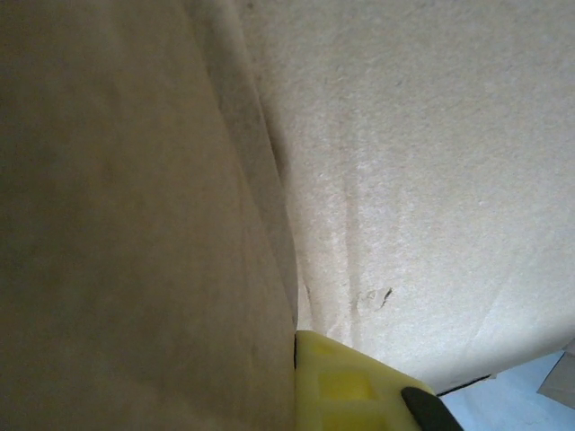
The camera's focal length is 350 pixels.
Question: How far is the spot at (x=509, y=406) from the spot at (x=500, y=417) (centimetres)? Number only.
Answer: 4.0

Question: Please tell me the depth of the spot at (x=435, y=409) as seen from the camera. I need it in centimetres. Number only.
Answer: 5.7

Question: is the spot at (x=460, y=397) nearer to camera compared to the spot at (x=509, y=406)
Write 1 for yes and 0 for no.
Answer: 0

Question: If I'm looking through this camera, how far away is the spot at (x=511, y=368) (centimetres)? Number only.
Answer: 32.4

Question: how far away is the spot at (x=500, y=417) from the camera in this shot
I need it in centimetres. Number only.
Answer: 39.7

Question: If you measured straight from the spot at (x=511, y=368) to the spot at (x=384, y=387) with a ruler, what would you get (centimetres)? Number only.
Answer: 34.3

